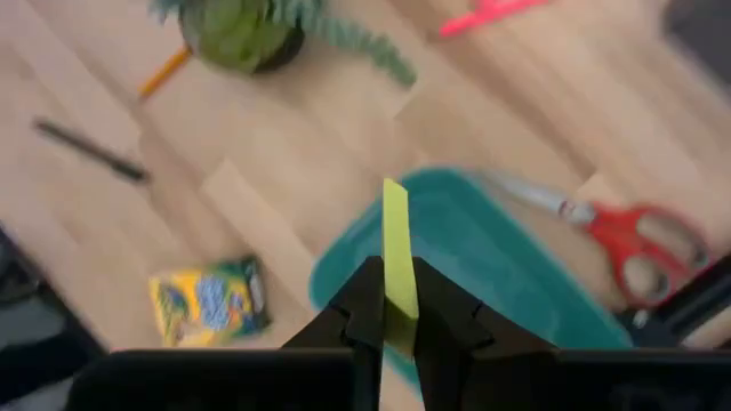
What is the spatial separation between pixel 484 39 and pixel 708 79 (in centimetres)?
17.6

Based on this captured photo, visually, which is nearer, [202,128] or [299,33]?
[299,33]

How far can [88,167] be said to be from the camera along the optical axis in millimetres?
382

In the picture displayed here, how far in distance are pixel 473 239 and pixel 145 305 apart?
0.34m

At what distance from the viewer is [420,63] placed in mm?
324

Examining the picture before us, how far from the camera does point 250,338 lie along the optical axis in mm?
368

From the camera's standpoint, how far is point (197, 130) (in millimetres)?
360

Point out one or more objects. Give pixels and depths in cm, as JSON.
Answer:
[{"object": "yellow pen", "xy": [395, 239], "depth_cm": 10.6}, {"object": "teal bin", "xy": [501, 274], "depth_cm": 32.3}]

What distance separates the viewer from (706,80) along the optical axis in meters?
0.29

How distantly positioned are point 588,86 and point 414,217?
18.1cm

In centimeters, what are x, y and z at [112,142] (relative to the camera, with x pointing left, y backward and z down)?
(25.4, -37.5, -6.9)

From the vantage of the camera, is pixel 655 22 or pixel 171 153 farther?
pixel 171 153

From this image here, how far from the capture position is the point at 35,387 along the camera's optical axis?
40.9 centimetres

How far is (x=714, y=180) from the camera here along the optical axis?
0.30 m

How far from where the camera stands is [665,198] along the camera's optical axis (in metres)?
0.30

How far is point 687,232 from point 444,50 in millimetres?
249

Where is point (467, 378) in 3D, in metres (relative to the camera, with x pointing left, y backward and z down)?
(-0.018, -0.062, 0.028)
